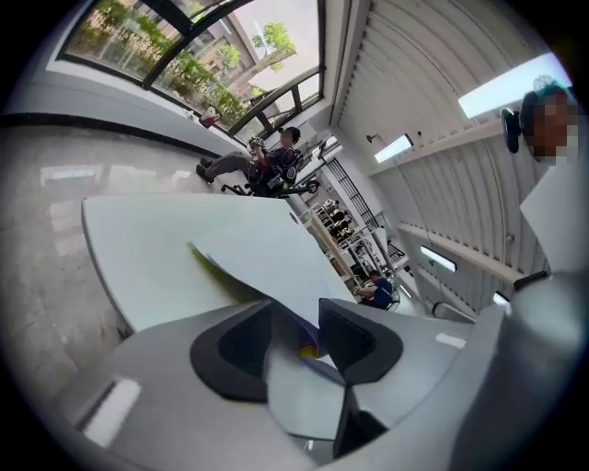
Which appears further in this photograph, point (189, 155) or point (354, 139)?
point (354, 139)

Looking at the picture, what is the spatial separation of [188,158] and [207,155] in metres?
0.52

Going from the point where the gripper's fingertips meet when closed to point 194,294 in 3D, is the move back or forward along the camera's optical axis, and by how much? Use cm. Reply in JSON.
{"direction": "back", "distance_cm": 2.4}

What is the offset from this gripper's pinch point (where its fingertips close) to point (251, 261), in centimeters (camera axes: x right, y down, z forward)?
(-5.8, -2.0, 5.2)

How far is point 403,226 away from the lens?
3653 mm

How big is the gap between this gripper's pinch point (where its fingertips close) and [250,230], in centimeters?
13.5

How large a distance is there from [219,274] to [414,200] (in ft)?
12.76

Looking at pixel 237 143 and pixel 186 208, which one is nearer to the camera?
pixel 186 208

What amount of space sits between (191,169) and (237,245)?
189.2cm

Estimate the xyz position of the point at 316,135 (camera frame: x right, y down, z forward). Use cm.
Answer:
(53.1, -226.4, 277.4)

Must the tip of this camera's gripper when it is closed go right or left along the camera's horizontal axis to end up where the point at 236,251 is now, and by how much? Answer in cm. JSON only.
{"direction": "left", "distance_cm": 7.3}

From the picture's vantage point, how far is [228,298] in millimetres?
109

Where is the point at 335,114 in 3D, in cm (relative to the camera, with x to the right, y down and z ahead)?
(113.6, -320.5, 294.4)

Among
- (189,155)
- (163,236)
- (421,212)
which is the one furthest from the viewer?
(421,212)

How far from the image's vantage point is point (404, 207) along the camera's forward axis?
3232mm

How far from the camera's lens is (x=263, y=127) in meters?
2.60

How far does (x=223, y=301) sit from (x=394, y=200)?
473.7 cm

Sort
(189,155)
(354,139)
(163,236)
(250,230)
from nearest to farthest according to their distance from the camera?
1. (163,236)
2. (250,230)
3. (189,155)
4. (354,139)

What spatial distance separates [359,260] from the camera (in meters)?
4.10

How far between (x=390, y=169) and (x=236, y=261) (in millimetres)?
3986

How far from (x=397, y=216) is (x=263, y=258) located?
16.836ft

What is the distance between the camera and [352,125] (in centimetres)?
291.5

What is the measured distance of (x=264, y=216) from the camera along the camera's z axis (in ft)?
0.95

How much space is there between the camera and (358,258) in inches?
161.22

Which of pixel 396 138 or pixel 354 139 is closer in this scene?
pixel 396 138

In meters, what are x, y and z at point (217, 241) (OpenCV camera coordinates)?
(-0.080, 0.008, 0.137)

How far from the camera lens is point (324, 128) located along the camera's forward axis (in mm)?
3525
